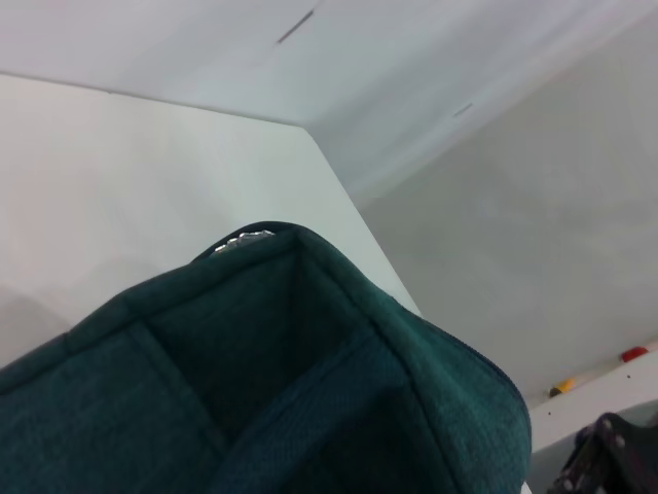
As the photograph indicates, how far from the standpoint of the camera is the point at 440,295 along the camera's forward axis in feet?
5.644

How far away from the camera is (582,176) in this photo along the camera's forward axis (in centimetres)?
154.7

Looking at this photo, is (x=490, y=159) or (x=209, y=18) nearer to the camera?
(x=209, y=18)

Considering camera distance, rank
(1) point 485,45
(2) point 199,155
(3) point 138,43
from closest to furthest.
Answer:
(3) point 138,43, (2) point 199,155, (1) point 485,45

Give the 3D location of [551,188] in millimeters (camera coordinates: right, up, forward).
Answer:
(572, 152, 1576)

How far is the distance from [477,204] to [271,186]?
1.064 meters

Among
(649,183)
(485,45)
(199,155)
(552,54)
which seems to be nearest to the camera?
(199,155)

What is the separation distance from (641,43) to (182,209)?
1336 mm

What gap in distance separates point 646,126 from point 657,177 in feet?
0.410

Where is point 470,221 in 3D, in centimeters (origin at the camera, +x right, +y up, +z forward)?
(38.9, 7.3, 165.2)

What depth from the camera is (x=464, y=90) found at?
1133 millimetres

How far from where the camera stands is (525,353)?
1.679 metres

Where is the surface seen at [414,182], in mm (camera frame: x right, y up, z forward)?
(246, 179, 1672)

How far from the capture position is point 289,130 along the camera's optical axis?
80.3cm

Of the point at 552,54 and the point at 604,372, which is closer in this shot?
the point at 552,54

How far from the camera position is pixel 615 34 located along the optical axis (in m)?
1.449

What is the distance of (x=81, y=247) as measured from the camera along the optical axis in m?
0.407

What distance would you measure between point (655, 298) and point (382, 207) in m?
0.713

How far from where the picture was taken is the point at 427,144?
1412 mm

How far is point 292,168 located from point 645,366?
48.91 inches

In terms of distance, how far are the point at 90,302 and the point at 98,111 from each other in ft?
0.594

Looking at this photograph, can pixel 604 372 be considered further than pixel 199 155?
Yes

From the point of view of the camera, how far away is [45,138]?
0.434 m
